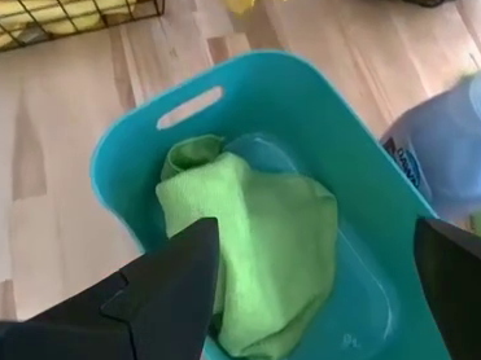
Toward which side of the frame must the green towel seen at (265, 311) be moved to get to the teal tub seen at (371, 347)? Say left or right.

right

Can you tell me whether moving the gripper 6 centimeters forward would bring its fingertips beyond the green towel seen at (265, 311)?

no

